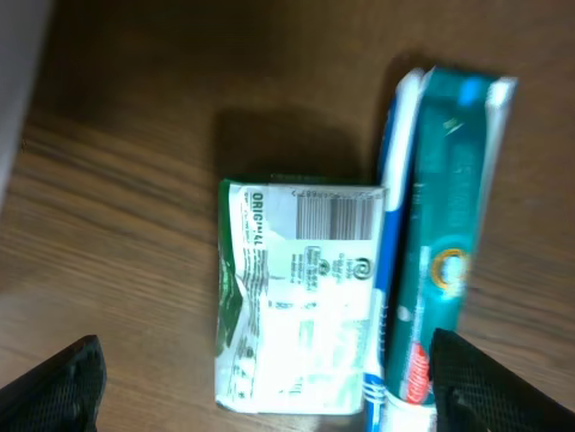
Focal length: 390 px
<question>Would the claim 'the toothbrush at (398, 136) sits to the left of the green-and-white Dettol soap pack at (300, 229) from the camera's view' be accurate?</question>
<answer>no</answer>
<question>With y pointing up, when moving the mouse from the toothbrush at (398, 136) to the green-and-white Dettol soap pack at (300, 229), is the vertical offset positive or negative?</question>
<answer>negative</answer>
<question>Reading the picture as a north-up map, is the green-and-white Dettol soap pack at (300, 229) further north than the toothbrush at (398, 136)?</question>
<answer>no</answer>
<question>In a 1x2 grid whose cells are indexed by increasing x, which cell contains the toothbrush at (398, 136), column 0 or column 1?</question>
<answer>column 1</answer>
